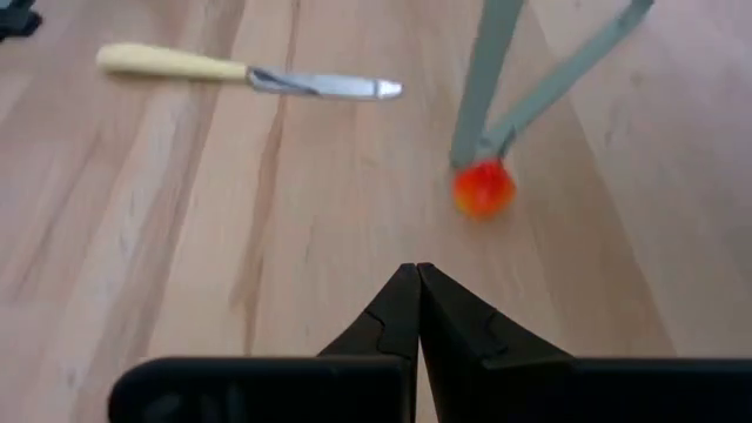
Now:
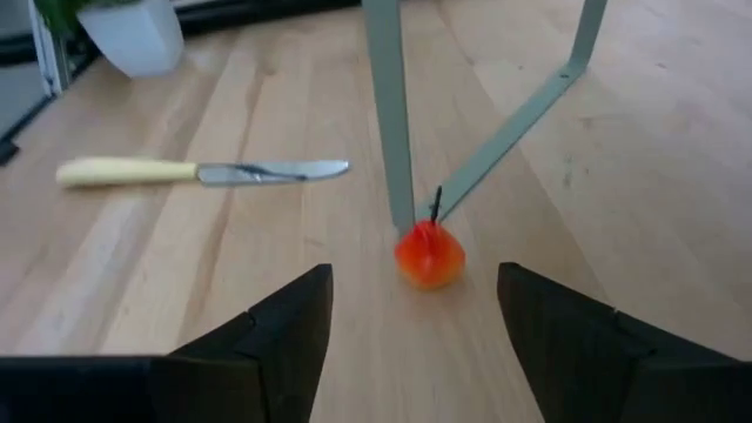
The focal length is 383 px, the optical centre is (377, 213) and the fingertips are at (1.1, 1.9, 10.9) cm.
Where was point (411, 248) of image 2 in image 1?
[472, 181]
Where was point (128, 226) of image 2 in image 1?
[181, 121]
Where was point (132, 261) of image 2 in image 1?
[192, 157]
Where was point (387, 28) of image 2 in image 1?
out of view
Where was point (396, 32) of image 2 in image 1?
out of view
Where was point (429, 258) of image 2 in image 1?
[485, 192]
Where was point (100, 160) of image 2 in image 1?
[144, 48]
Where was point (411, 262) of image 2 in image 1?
[469, 194]
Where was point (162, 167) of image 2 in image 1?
[212, 65]
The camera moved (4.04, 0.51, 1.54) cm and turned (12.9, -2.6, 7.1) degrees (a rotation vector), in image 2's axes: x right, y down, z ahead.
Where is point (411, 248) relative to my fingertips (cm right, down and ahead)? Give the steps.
In image 1: (472, 181)
Lens distortion: small
Corrected for the turn = (472, 181) rotated by (-12.9, 2.6, -7.1) degrees = (492, 255)
Parallax in x = 492 - 411 = 81 px
Pixels from centre = 492 - 377 = 115 px
Depth = (focal length * move right - pixels from centre * move ahead) / parallax = (383 * 4.04 - 115 * 1.54) / 81 = (1547.32 - 177.1) / 81 = 1370.22 / 81 = 16.9 cm
Right of the camera = (x - centre x) * depth / focal length = (411 - 377) * 16.9 / 383 = 1.5 cm
Down from the camera = (y - centre y) * depth / focal length = (248 - 213) * 16.9 / 383 = 1.5 cm
Offset = (right, down, depth) - fingertips = (1.5, 1.5, 16.9) - (1.1, 1.9, 10.9) = (0.4, -0.4, 6.0) cm
Between the fingers? no
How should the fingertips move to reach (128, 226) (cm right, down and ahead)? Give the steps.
In image 1: (181, 121)
Lens distortion: small
Corrected for the turn = (181, 121) rotated by (-12.9, 2.6, -7.1) degrees = (202, 232)
Parallax in x = 202 - 128 = 74 px
Pixels from centre = 202 - 377 = -175 px
Depth = (focal length * move right - pixels from centre * move ahead) / parallax = (383 * 4.04 - (-175) * 1.54) / 74 = (1547.32 - (-269.5)) / 74 = 1816.82 / 74 = 24.6 cm
Right of the camera = (x - centre x) * depth / focal length = (128 - 377) * 24.6 / 383 = -16.0 cm
Down from the camera = (y - centre y) * depth / focal length = (226 - 213) * 24.6 / 383 = 0.8 cm
Offset = (right, down, depth) - fingertips = (-16.0, 0.8, 24.6) - (1.1, 1.9, 10.9) = (-17.1, -1.1, 13.7) cm
Between the fingers? no
